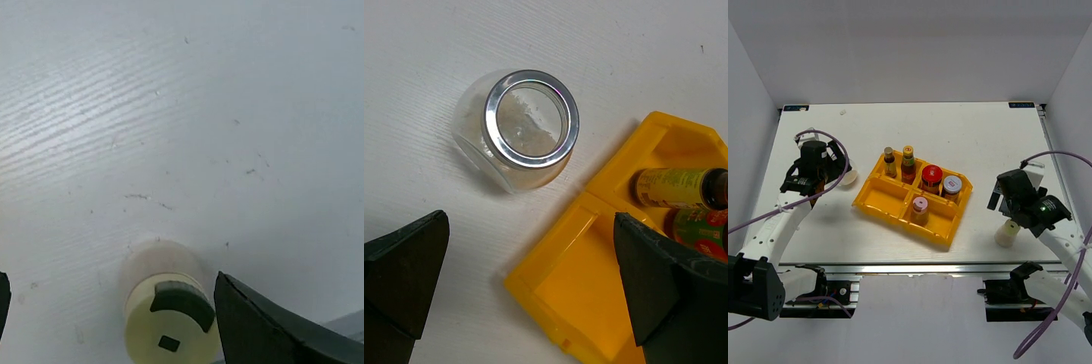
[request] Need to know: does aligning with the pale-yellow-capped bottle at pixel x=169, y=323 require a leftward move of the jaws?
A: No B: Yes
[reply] A
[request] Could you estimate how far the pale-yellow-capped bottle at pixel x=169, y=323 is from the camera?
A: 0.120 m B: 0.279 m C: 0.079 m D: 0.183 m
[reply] D
